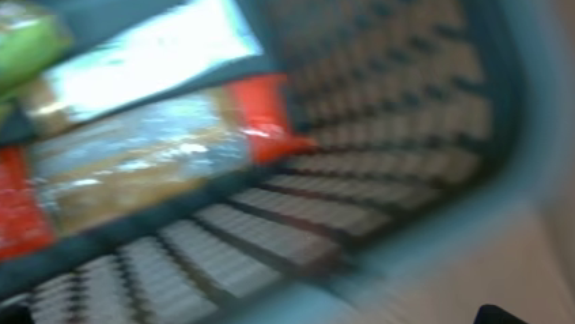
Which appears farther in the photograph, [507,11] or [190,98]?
[190,98]

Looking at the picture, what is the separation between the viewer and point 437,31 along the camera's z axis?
291mm

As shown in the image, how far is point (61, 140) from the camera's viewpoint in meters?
0.346

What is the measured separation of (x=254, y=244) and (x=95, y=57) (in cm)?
21.0

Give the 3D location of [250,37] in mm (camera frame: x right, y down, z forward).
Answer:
(-37, -123, 439)

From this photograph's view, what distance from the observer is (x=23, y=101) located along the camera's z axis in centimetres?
35.2

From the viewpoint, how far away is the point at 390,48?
0.327m

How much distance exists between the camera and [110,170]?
360 millimetres

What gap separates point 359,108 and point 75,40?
0.255 metres

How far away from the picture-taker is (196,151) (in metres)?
0.389

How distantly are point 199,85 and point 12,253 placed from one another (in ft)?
0.712

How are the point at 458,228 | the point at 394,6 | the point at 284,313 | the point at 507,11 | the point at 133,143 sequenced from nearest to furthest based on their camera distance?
the point at 284,313, the point at 458,228, the point at 507,11, the point at 394,6, the point at 133,143

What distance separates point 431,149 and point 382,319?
29.8 cm

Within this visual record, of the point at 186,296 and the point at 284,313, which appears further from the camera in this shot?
the point at 186,296

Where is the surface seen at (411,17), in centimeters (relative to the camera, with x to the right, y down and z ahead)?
(8.1, -9.5, 30.2)

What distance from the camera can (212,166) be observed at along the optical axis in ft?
1.302

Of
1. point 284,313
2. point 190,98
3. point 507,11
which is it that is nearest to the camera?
point 284,313

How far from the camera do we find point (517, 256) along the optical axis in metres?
0.618

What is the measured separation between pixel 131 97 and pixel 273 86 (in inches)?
5.38

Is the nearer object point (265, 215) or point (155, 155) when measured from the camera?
point (265, 215)

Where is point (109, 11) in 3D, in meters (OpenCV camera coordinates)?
(-0.162, -0.136, 0.389)

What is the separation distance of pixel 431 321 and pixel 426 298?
3.0cm

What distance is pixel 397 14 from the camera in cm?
31.0
